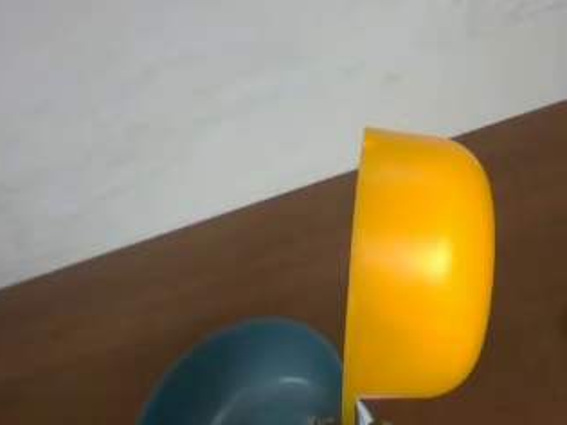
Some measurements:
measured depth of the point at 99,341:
67 cm
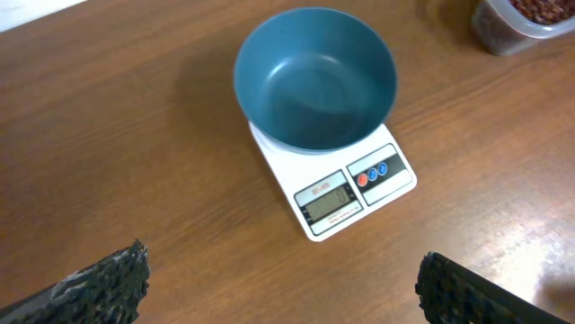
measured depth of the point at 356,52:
34 cm
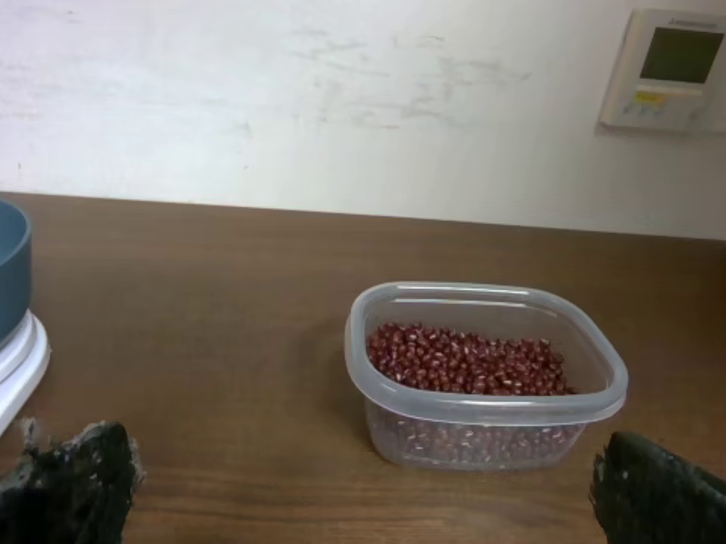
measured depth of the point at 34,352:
32 cm
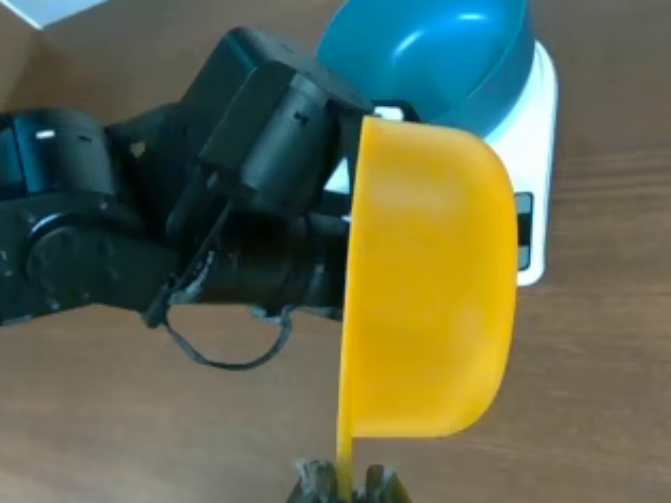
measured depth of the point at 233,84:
28 cm
